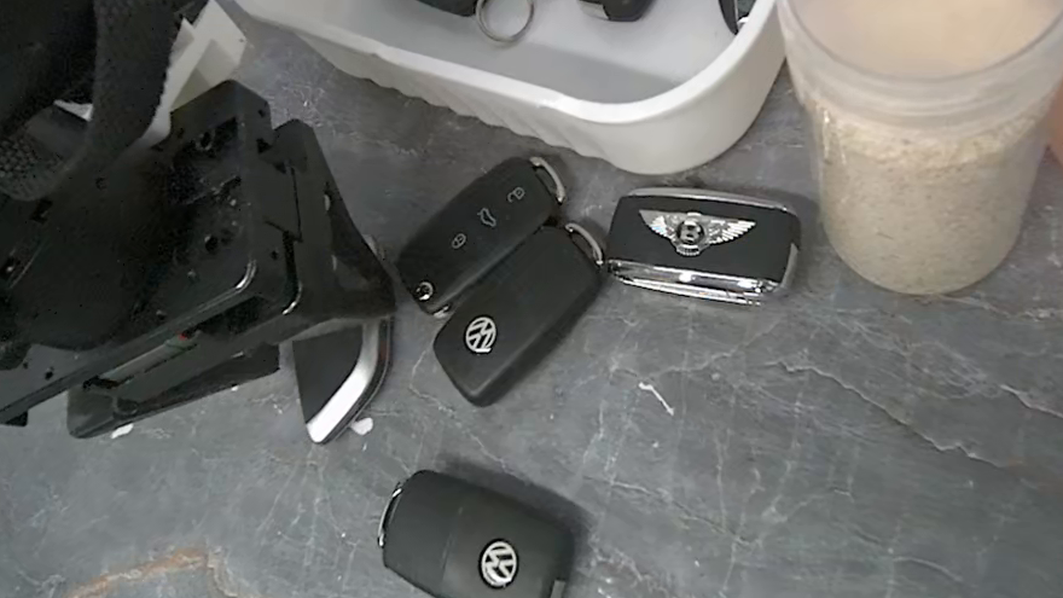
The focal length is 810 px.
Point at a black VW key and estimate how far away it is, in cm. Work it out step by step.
Pixel: (506, 324)
Opposite edges: (448, 378), (596, 241)
Size in pixels = sqrt((596 - 448)^2 + (378 - 241)^2) = 202 px
Actual size ≈ 7.0 cm
Distance = focal length * actual size / size in pixels = 810 * 7.0 / 202 = 28.1 cm
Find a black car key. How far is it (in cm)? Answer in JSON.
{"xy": [475, 545], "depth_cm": 25.9}
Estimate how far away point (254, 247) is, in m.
0.21
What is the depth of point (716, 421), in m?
0.27
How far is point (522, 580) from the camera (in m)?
0.25
